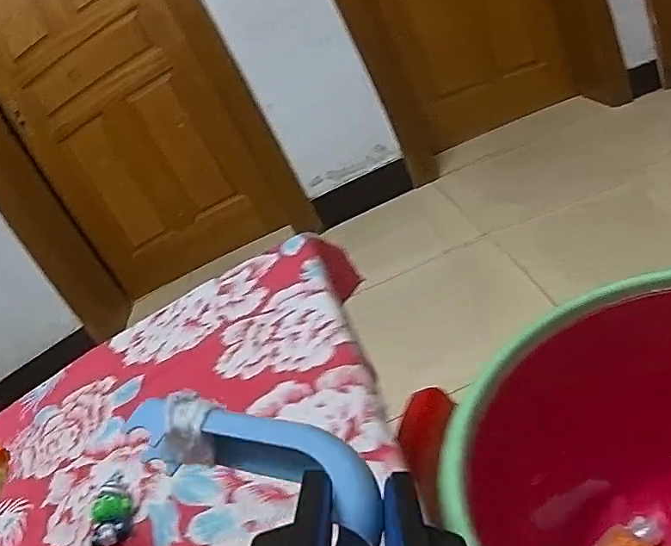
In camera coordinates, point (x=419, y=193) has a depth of 6.0ft.
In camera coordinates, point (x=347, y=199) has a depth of 6.1ft.
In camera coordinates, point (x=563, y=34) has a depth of 6.2ft.
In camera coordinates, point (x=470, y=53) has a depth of 6.2ft.
